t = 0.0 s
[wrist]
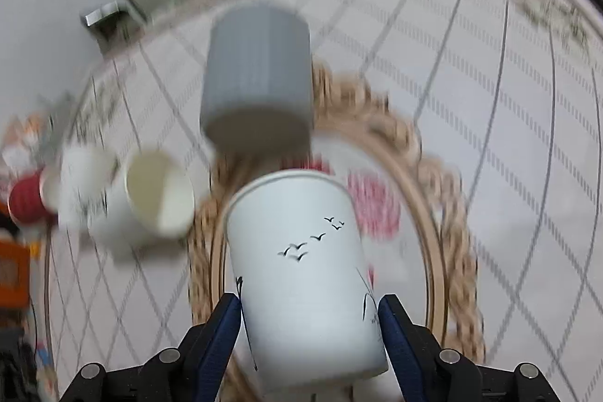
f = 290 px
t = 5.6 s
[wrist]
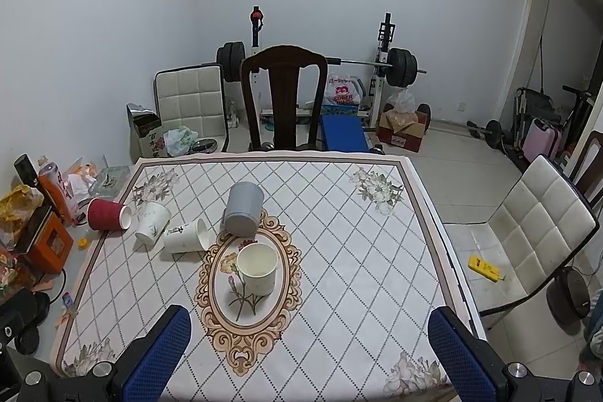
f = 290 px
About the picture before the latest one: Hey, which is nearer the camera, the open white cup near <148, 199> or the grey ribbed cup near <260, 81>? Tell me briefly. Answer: The grey ribbed cup is the nearer one.
